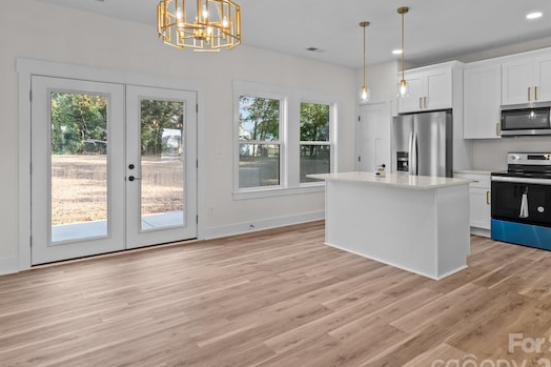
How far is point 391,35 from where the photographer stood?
480 centimetres

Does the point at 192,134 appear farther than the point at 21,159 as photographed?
Yes

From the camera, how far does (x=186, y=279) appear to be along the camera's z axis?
3539mm

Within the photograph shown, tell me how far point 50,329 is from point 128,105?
2.62 meters

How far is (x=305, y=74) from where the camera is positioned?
241 inches

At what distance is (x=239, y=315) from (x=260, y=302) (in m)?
0.28

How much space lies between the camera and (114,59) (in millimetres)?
4234

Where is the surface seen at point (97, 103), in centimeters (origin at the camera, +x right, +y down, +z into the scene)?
(-202, -91, 417)

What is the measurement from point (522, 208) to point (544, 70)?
5.82 feet

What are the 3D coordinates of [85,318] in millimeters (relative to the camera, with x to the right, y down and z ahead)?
(-1398, 989, 2763)

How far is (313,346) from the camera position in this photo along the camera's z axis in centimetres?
233

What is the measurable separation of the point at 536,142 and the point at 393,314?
384 cm

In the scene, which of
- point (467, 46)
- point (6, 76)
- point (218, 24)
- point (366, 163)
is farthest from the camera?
point (366, 163)

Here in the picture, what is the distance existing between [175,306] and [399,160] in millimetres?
4339

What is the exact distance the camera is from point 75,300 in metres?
3.07

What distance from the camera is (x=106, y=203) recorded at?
4.30 metres

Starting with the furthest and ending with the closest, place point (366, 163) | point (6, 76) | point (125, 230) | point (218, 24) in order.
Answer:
point (366, 163) > point (125, 230) > point (6, 76) > point (218, 24)

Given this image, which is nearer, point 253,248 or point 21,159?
point 21,159

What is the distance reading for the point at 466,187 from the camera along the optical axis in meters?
3.71

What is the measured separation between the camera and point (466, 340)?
93.6 inches

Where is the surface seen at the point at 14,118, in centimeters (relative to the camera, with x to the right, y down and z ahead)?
(-260, -65, 368)

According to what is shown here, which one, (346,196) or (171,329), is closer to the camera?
(171,329)

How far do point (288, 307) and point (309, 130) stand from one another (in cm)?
404
